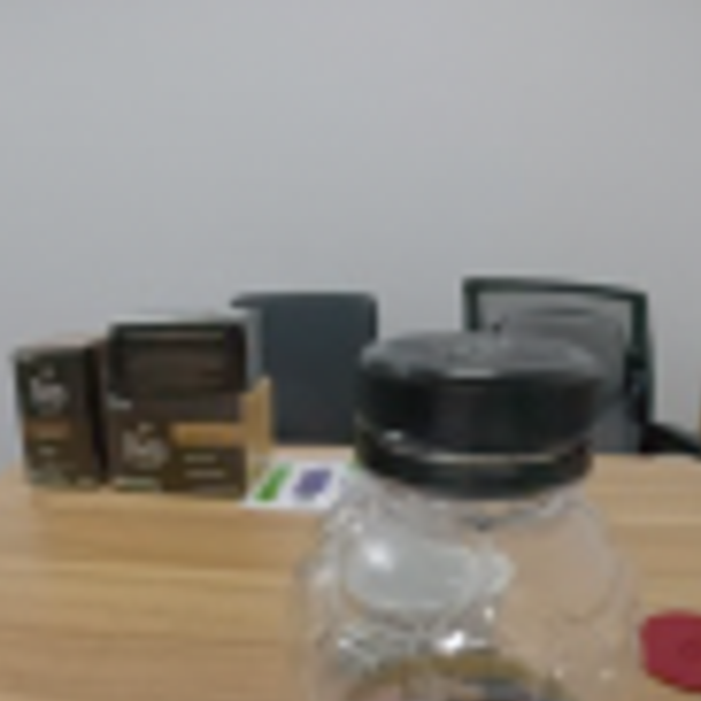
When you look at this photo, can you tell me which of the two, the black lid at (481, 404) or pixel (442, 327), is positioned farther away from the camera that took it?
Pixel (442, 327)
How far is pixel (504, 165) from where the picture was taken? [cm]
~171.0cm
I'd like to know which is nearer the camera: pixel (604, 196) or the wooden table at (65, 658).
The wooden table at (65, 658)
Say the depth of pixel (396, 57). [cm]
~169.7cm
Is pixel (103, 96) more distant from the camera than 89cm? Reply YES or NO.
YES
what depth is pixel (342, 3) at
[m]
~1.689m
